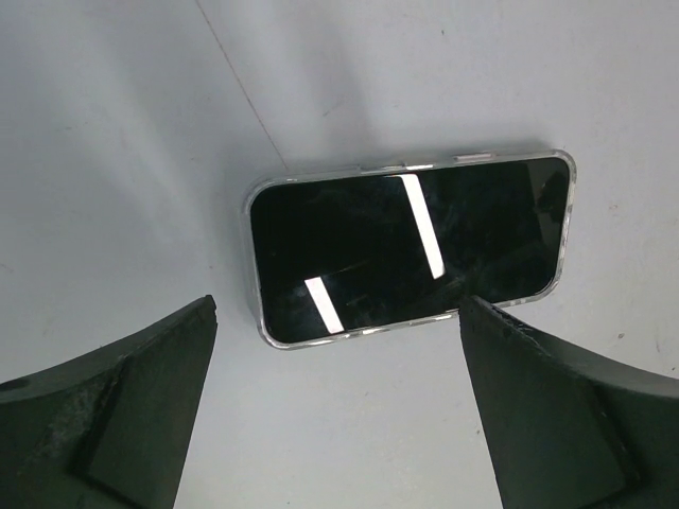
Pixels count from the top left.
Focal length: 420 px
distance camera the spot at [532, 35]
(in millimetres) 170
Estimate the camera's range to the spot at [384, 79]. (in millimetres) 161
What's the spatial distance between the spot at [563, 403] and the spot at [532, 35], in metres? 0.154
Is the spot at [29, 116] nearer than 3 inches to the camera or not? no
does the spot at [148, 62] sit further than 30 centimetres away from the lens no
